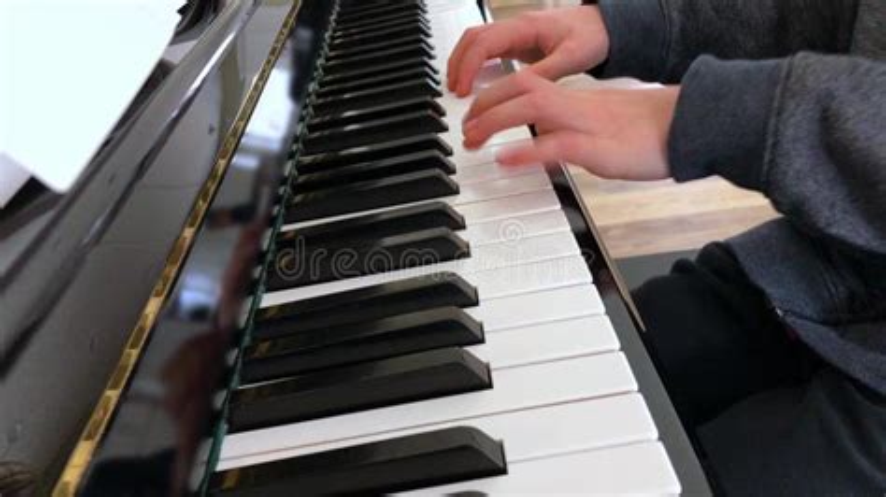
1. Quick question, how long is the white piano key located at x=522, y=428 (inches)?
I'd put the white piano key located at x=522, y=428 at 5.5 in.
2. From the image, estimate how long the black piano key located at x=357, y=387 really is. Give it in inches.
I'd guess 3.5 in.
